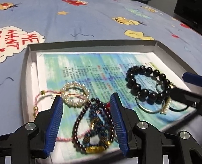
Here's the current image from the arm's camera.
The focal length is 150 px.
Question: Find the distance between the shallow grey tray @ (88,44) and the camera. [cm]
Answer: 26.0 cm

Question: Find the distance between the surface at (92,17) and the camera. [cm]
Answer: 47.7 cm

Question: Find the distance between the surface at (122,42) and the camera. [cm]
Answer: 29.2 cm

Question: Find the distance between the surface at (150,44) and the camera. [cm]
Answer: 32.7 cm

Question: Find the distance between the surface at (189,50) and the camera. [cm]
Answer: 44.5 cm

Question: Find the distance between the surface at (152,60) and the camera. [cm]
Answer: 31.3 cm

